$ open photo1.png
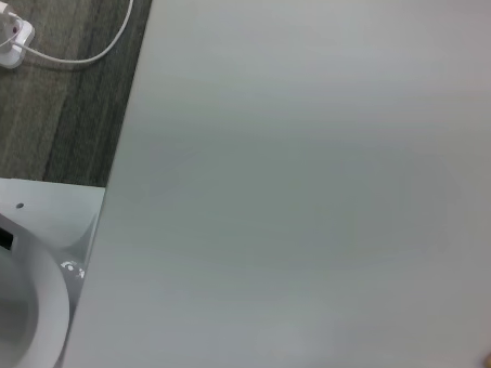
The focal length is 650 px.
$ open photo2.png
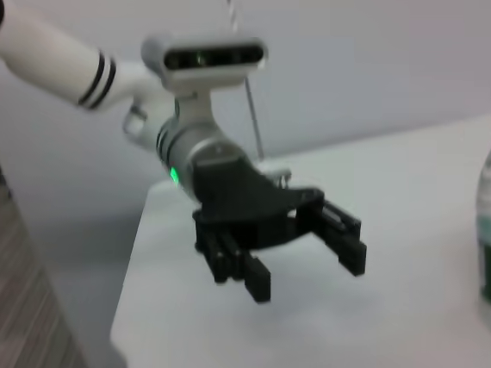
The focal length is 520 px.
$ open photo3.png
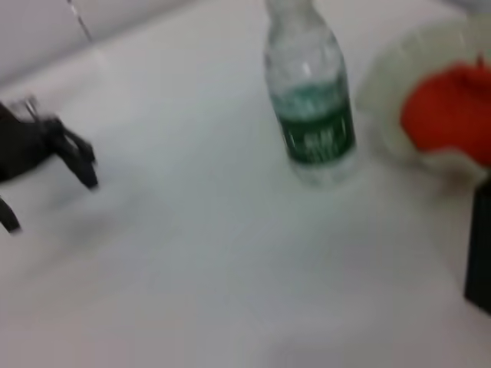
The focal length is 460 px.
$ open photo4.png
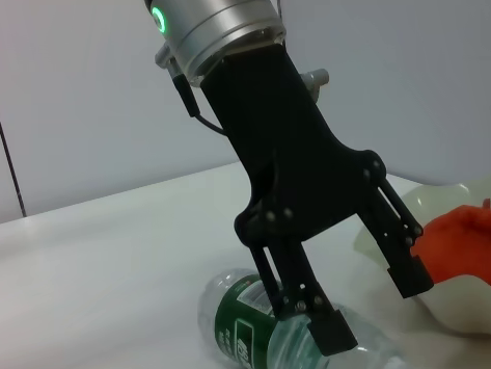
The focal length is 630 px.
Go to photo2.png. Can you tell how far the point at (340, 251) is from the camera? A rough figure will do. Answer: The picture puts the point at (340, 251) at a depth of 38 centimetres.
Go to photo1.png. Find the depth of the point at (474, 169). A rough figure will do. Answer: By my estimate, the point at (474, 169) is 24 centimetres from the camera.
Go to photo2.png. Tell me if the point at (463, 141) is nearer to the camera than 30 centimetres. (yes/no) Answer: No
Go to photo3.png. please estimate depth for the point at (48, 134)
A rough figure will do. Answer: The camera sees the point at (48, 134) at a depth of 37 centimetres.
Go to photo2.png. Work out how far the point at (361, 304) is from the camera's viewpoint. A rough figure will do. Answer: The distance between the camera and the point at (361, 304) comes out to 46 centimetres.
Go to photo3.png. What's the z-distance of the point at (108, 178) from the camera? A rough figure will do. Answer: The point at (108, 178) appears at a camera distance of 50 centimetres.
